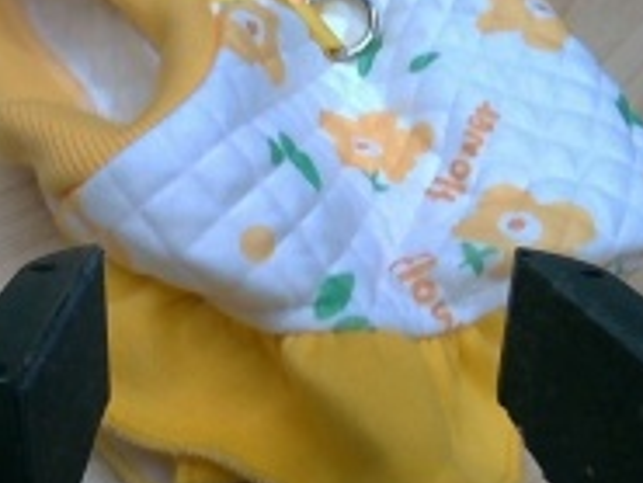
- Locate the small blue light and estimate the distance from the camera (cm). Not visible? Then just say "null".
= null
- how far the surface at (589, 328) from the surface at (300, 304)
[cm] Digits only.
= 6.4
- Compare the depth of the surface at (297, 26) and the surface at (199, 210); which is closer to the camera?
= surface at (199, 210)
